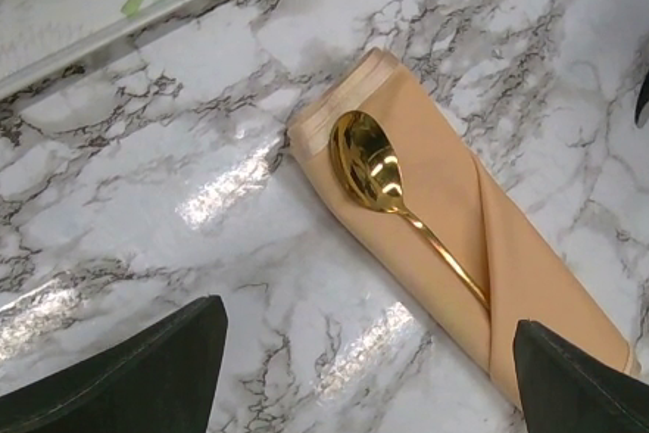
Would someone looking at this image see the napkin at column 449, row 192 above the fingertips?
yep
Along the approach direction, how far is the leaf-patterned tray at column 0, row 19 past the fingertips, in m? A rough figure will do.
0.15
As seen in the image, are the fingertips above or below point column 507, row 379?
above
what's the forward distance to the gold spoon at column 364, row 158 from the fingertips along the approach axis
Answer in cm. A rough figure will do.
14
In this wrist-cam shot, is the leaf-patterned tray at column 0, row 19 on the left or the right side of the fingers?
left
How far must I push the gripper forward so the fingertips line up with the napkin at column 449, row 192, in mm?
152
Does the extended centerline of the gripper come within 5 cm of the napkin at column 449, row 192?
nope
